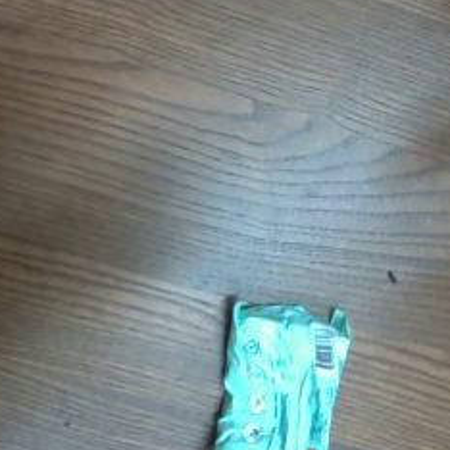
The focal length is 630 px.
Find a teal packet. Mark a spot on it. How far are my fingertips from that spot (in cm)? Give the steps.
Where the fingertips would meet: pixel (229, 391), depth ≈ 9.5 cm
Teal packet: pixel (285, 345), depth ≈ 37.1 cm
Forward = object depth - fingertip depth = 37.1 - 9.5 = 27.6 cm
Right of the fingertips ≈ 3.0 cm
Down from the fingertips ≈ 7.0 cm
Straight-line distance = sqrt(forward^2 + right^2 + down^2) = sqrt(27.6^2 + 3.0^2 + 7.0^2) = 28.6 cm
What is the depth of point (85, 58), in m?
0.382
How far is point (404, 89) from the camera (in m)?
0.413
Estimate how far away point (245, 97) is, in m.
0.396
